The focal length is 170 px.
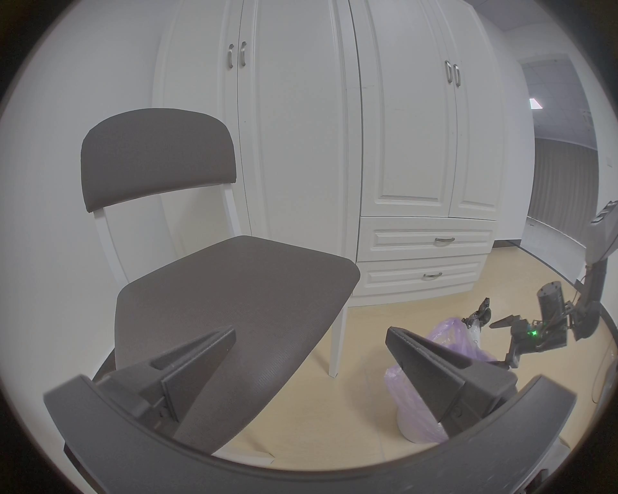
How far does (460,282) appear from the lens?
0.708 m

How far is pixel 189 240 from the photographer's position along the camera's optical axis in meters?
0.614

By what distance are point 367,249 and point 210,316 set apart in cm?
57.5

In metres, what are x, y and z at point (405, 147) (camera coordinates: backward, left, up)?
(-0.467, -0.332, 0.344)

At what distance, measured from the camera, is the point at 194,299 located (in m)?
0.206

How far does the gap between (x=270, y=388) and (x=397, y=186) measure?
2.090 feet

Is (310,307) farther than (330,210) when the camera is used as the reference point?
No

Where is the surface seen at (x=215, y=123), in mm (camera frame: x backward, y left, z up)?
(-349, 251, 338)

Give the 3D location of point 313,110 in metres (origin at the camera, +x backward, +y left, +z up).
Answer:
(-0.430, -0.014, 0.428)

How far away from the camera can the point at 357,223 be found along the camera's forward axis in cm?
58.8

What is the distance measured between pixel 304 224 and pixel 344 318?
1.159 ft

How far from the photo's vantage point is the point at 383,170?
50.6 centimetres

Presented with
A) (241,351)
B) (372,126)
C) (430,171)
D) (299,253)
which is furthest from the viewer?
(430,171)

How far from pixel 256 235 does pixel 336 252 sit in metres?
0.315

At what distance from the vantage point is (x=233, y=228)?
48.1 centimetres

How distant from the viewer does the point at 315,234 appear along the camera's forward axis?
1.999 feet

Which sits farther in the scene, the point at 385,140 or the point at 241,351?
the point at 385,140

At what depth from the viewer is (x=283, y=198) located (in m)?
0.557

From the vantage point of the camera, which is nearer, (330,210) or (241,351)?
(241,351)

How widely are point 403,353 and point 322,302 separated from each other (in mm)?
147

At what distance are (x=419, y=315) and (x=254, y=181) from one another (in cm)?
91.3

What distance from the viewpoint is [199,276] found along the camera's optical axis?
0.262 m

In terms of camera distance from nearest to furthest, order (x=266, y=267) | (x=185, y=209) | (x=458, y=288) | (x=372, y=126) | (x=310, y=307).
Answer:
(x=310, y=307)
(x=266, y=267)
(x=372, y=126)
(x=185, y=209)
(x=458, y=288)
